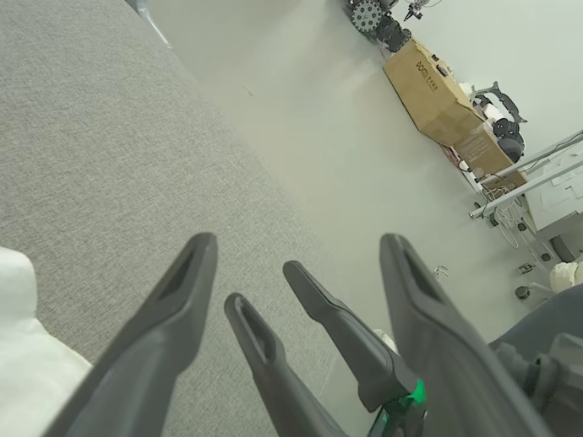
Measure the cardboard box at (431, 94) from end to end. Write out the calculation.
Physical size: about 109.0 cm
Endpoints: (402, 49), (483, 174)
Apparent size = sqrt((483 - 402)^2 + (174 - 49)^2) = 149 px
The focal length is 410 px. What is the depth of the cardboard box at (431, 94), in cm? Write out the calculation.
Depth = focal length * physical size / apparent size = 410 * 109.0 / 149 = 299.9 cm
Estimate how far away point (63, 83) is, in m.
0.29
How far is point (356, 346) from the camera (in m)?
0.19
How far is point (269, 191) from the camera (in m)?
0.42
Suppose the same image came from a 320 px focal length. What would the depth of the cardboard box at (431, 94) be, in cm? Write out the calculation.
Depth = focal length * physical size / apparent size = 320 * 109.0 / 149 = 234.1 cm
